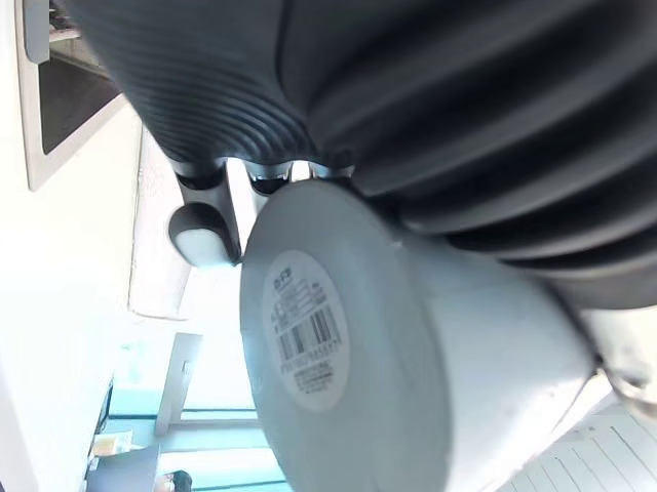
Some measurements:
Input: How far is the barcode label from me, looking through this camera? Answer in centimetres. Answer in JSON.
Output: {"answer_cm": 9.1}
